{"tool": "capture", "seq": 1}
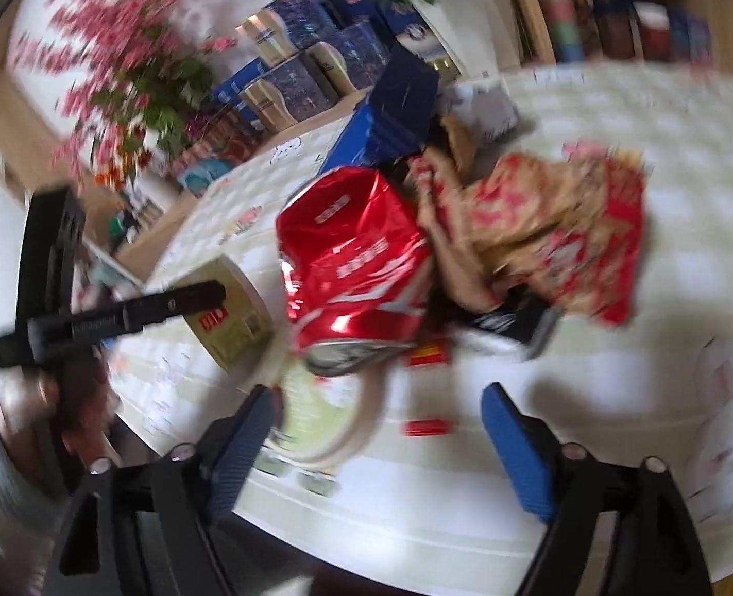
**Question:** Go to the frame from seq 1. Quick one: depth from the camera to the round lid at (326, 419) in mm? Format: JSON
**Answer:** {"answer_mm": 166}

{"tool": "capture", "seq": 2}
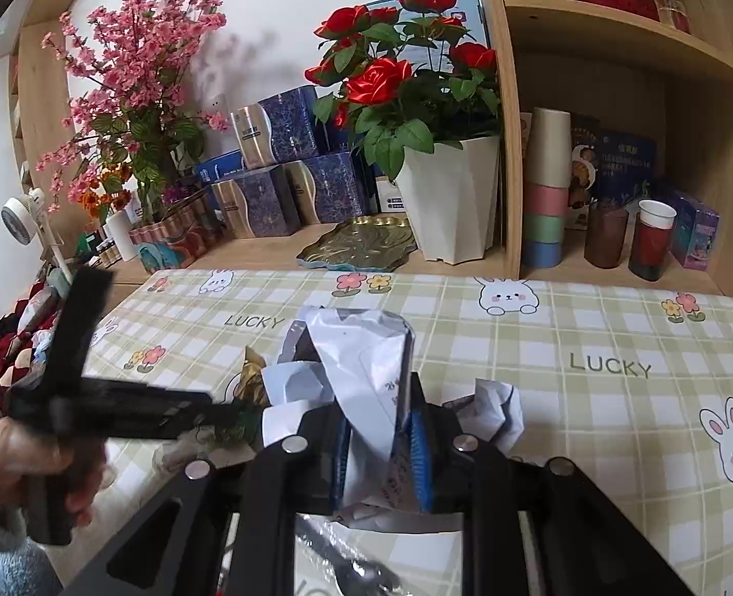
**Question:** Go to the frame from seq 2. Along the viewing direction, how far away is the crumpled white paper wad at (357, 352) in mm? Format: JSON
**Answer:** {"answer_mm": 100}

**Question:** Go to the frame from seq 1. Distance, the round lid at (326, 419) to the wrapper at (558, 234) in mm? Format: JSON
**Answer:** {"answer_mm": 151}

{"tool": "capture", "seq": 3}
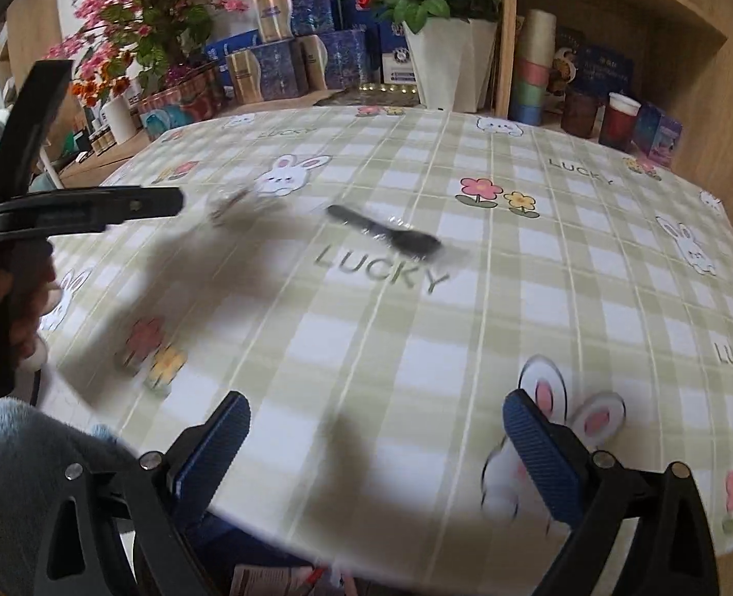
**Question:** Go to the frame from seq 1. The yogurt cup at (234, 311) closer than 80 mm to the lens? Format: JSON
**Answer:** {"answer": false}

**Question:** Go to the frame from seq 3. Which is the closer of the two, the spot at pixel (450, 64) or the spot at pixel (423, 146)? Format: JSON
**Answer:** {"answer": "spot at pixel (423, 146)"}

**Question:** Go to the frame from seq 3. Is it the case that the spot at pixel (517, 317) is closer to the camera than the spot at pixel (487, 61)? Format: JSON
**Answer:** {"answer": true}

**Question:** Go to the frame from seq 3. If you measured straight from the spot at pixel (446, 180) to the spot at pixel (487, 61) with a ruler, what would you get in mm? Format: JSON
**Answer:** {"answer_mm": 355}

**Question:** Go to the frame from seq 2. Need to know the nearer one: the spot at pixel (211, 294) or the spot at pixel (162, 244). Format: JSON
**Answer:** {"answer": "spot at pixel (211, 294)"}

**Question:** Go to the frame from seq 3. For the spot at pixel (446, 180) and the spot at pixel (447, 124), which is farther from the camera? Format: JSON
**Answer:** {"answer": "spot at pixel (447, 124)"}

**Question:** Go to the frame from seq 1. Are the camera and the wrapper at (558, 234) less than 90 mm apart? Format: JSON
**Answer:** {"answer": false}

